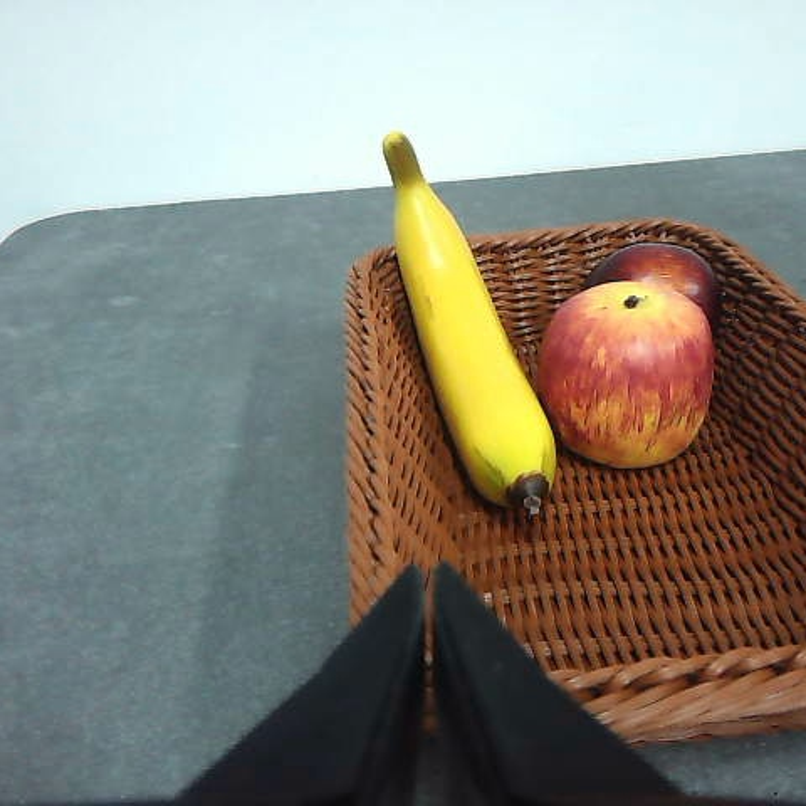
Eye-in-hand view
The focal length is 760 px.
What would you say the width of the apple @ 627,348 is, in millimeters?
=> Approximately 68 mm.
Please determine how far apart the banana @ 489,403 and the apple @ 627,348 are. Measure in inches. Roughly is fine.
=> Straight line: 2 in.
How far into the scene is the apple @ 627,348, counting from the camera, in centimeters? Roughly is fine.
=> Maybe 29 cm.
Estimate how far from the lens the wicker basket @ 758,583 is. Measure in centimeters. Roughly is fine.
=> 27 cm.
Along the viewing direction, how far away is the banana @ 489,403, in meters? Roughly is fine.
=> About 0.29 m.
